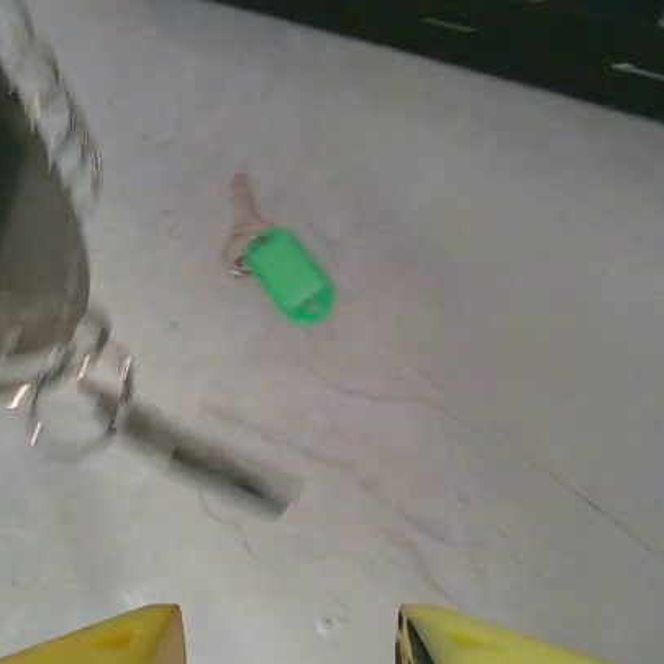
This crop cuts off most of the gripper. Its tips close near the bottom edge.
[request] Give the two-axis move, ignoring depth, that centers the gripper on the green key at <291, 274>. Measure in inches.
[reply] Getting the TCP in line with the green key at <291, 274> takes 0.1 in to the right and 0.1 in up.
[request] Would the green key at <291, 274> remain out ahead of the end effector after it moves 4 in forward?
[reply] Yes
